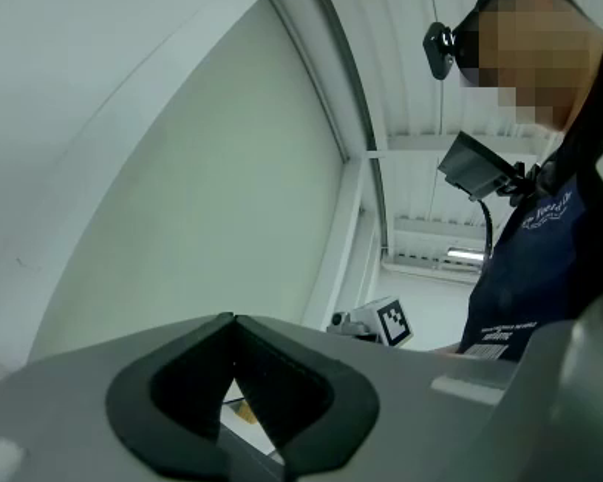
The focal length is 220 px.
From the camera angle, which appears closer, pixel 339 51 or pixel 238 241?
pixel 238 241

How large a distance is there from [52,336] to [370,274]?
3.567 m

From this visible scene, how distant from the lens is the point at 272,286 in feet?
3.795

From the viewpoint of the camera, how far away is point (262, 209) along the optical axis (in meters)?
0.959

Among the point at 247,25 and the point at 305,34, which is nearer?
the point at 247,25

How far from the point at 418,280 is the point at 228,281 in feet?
14.807

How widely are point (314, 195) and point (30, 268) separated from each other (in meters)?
1.422

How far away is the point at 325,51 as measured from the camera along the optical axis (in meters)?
1.099

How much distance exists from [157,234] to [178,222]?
77 millimetres

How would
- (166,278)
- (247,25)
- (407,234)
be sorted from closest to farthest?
(166,278) → (247,25) → (407,234)

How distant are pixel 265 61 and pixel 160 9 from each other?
64.3 centimetres

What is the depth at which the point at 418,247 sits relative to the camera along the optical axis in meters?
4.089

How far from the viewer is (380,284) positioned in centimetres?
463.4

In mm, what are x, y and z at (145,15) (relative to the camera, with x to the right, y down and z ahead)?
(-289, -480, 247)

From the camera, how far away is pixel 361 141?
72.31 inches

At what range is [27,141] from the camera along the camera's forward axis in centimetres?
14.5

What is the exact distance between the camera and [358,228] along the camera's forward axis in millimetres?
2896

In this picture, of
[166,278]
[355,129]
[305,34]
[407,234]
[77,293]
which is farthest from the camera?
[407,234]

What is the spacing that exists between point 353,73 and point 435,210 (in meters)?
2.280

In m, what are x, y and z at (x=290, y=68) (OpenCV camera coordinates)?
(-0.003, -0.926, 1.023)

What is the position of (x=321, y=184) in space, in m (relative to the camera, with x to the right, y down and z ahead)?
(0.149, -0.392, 1.566)

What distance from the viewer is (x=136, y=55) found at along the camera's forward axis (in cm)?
26.6

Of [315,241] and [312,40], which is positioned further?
[315,241]
